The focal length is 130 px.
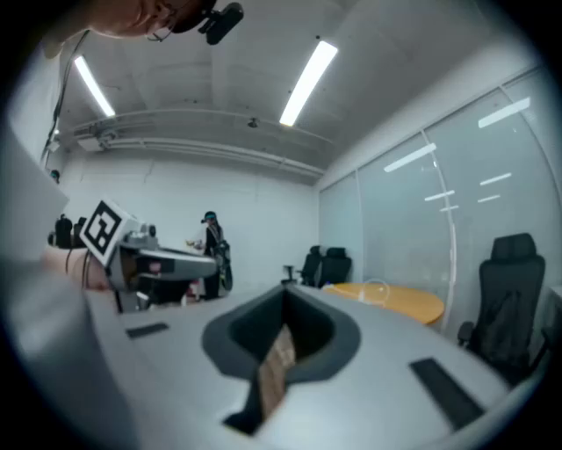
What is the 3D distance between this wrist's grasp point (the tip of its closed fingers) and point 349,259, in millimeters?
2001

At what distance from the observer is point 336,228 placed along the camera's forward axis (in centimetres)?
221.7

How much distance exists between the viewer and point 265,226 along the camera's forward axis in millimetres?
2610

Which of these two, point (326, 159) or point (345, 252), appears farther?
point (326, 159)

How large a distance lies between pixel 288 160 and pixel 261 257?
1933 mm

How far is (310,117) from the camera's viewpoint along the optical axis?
2136 mm

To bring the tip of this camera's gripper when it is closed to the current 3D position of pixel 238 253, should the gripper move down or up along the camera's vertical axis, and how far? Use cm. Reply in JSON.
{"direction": "down", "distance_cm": 55.0}

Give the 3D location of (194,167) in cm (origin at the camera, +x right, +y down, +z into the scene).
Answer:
(-189.0, -113.7, 234.6)

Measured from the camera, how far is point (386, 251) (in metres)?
1.294

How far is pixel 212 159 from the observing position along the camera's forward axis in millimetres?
2490

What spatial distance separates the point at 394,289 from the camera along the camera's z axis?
96.8 cm

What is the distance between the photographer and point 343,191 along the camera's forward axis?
2.122 metres

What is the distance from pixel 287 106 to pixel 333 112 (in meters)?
1.038

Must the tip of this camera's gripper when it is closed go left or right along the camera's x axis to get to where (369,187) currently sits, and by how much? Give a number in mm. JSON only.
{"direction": "right", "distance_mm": 1183}

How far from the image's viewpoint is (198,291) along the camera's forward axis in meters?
1.871

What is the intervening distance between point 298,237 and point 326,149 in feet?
6.725

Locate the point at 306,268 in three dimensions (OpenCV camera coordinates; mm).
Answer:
(438, 919, 2477)

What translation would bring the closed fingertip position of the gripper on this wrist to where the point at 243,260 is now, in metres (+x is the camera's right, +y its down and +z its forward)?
(-0.765, 0.686, 2.273)

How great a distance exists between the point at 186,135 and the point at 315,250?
139.50 inches

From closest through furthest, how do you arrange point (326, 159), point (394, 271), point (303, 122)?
1. point (394, 271)
2. point (303, 122)
3. point (326, 159)

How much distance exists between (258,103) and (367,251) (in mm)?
3015

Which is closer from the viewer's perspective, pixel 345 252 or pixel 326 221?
pixel 345 252

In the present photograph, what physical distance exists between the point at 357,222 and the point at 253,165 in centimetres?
236.5

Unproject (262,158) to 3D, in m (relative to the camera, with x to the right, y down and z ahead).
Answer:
(-0.405, -1.186, 2.332)

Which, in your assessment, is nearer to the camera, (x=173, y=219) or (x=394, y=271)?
(x=394, y=271)

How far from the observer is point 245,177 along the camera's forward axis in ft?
8.686

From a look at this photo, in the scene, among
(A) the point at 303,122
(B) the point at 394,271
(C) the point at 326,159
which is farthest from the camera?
(C) the point at 326,159
